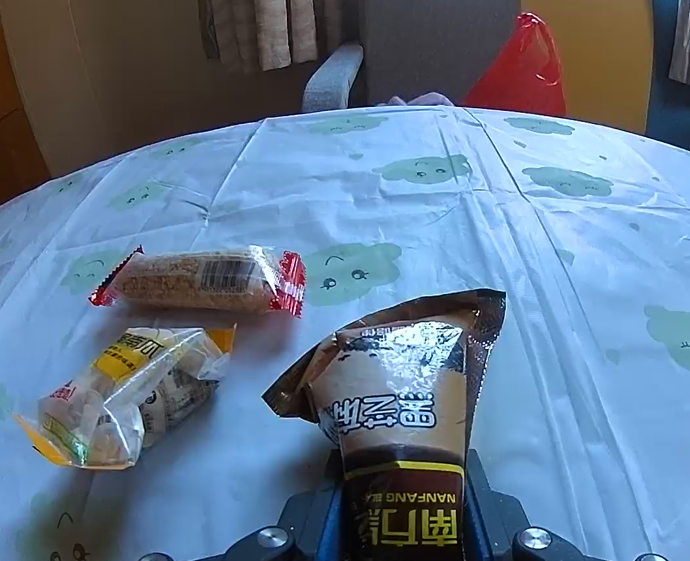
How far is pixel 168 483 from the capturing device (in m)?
0.120

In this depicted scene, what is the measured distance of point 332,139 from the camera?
1.078ft

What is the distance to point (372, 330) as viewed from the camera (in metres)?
0.118

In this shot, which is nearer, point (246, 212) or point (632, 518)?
point (632, 518)

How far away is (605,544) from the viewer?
0.081 meters

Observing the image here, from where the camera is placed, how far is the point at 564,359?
0.456ft

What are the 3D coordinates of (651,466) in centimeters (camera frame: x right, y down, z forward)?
(10.6, 6.0, 9.7)

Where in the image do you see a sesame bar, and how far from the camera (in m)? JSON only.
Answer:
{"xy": [201, 281], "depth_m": 0.173}

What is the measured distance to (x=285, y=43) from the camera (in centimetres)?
87.6

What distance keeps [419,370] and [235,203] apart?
20.3 cm

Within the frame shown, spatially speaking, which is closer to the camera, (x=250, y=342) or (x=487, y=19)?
(x=250, y=342)

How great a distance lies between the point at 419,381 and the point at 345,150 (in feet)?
0.804

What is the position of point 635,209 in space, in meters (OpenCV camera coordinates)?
(0.194, -0.059, 0.221)

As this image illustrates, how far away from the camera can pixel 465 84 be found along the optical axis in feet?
2.858

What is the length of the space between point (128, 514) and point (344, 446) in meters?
0.090

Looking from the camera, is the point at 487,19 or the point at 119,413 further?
the point at 487,19

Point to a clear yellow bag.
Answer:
(123,399)

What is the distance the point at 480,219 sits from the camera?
21.7 cm
